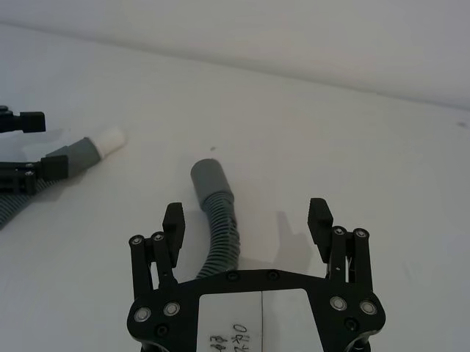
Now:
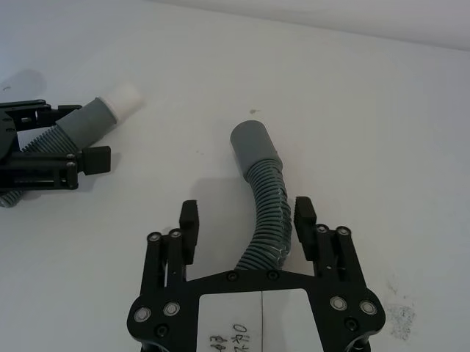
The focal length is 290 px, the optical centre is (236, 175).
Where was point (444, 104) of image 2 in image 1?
[372, 145]
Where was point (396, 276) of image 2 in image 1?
hidden
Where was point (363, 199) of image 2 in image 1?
[302, 226]
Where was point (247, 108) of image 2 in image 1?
[208, 145]
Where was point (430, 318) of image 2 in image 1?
hidden
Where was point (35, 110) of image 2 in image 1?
moved
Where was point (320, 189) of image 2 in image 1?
[267, 218]
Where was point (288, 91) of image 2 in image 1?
[244, 133]
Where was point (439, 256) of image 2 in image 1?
hidden
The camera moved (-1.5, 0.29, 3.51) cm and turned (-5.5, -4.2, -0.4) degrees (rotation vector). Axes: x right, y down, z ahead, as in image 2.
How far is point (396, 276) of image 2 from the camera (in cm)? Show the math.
In image 1: hidden, so can't triangulate
Estimated depth: about 15.9 cm
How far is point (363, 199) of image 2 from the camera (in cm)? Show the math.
In image 1: (302, 226)
Lens distortion: small
With the camera's turn undone = (302, 226) rotated by (5.5, 4.2, 0.4) degrees = (324, 199)
Parallax in x = 324 - 363 = -39 px
Pixels from centre = 324 - 236 = 88 px
Depth = (focal length * move right - pixels from centre * move ahead) / parallax = (290 * (-1.5) - 88 * 3.51) / (-39) = (-435 - 308.88) / (-39) = -743.88 / (-39) = 19.1 cm
